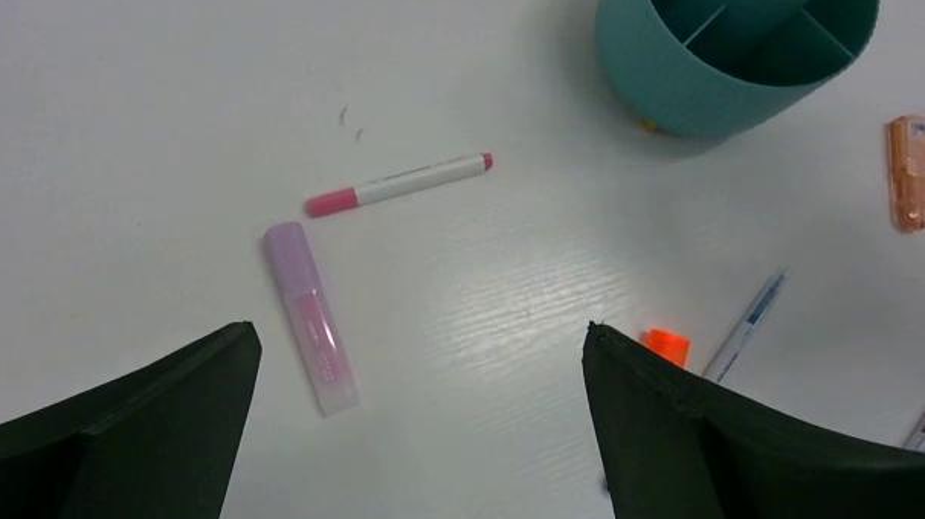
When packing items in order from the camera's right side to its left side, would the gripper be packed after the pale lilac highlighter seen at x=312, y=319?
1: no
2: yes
1: no
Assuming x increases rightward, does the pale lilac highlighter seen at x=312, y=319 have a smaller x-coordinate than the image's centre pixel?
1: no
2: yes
2: yes
